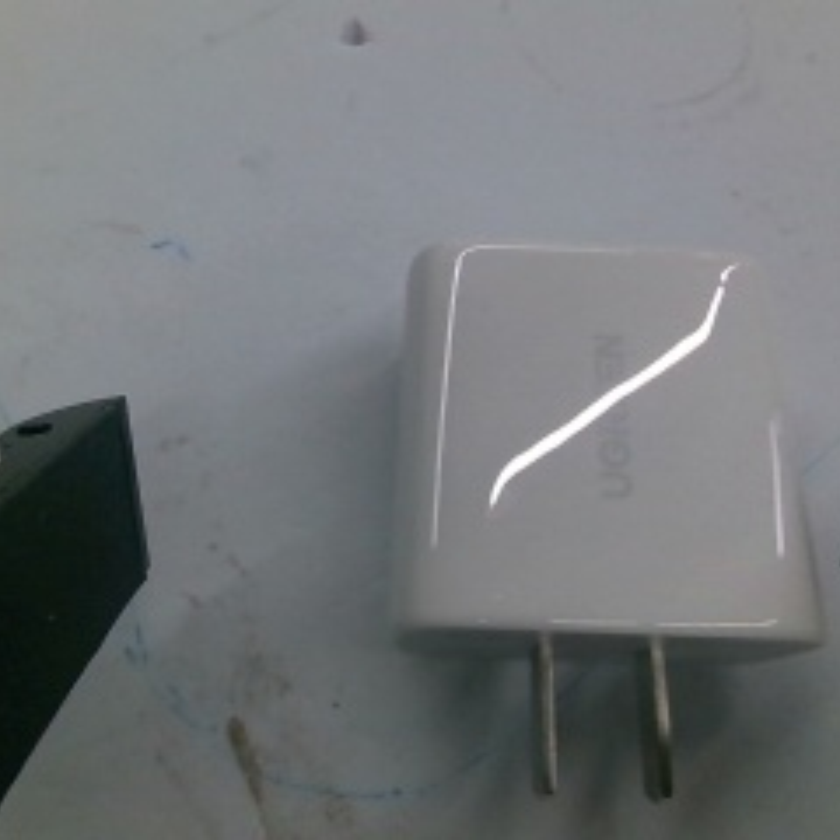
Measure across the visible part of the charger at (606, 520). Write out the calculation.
Physical size ≈ 4.4 cm
Edges: (398, 514), (804, 527)
Size in the image = √((804 - 398)² + (527 - 514)²) = 406 px
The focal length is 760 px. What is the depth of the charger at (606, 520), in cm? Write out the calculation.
Distance = focal length × physical size / size in the image = 760 × 4.4 / 406 = 8.2 cm
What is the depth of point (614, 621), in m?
0.077
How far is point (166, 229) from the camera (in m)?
0.126
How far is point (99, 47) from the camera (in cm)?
14.2
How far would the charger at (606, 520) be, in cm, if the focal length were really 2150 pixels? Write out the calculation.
Distance = focal length × physical size / size in the image = 2150 × 4.4 / 406 = 23.3 cm
